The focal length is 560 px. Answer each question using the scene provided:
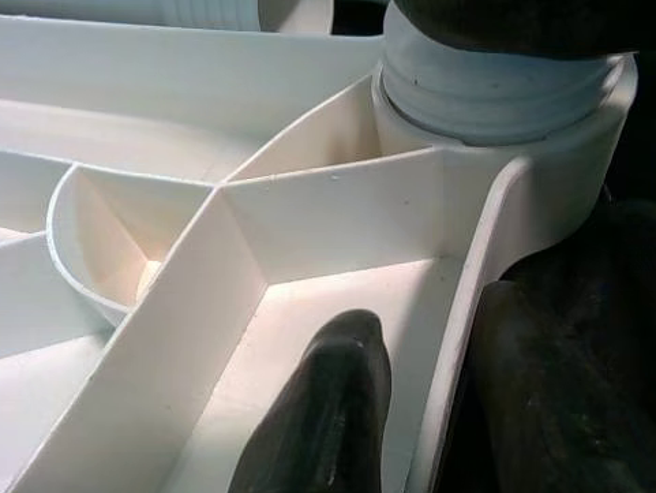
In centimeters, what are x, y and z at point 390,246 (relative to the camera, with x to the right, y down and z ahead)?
(1.5, 0.0, 13.2)

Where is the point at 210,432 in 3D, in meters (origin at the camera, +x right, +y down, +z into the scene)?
(-0.025, 0.040, 0.119)

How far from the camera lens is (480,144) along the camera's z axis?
10.2 centimetres

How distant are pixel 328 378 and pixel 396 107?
64 millimetres

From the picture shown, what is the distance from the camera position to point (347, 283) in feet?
0.452

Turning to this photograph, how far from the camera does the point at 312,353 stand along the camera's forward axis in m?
0.079

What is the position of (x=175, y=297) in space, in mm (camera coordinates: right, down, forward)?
(-31, 10, 115)

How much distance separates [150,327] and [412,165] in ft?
0.195

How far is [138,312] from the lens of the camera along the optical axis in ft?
0.348

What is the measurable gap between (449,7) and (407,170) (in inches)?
1.37

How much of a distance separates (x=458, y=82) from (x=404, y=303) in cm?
5.3

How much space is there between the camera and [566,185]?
0.107 metres

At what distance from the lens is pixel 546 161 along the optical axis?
0.102m

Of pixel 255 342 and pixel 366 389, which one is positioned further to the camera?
pixel 255 342

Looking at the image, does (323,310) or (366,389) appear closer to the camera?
(366,389)

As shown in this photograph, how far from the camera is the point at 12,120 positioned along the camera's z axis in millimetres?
209

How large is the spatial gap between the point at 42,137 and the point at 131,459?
0.137 metres

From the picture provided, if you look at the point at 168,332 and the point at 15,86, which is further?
the point at 15,86

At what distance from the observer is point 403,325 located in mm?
124

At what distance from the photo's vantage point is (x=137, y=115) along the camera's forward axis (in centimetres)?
18.8

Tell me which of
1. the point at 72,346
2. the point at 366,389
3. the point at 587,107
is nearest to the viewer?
the point at 366,389

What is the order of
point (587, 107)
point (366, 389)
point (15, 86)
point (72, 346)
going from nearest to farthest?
point (366, 389) → point (587, 107) → point (72, 346) → point (15, 86)

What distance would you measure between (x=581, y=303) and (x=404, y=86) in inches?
2.20
